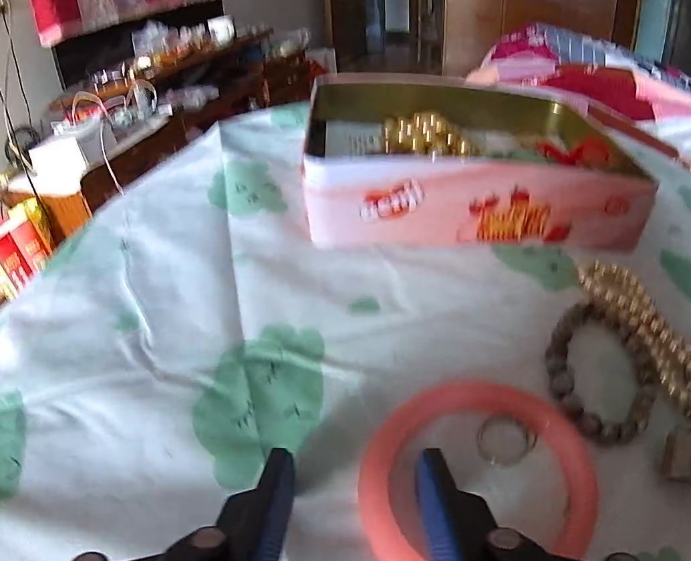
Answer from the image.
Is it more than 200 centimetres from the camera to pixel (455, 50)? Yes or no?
yes
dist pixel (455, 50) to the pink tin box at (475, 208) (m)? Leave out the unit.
3.106
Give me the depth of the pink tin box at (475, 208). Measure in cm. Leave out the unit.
19.0
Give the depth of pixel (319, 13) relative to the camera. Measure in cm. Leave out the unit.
260.2
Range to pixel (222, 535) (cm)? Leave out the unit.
6.8
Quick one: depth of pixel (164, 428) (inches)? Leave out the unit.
4.9
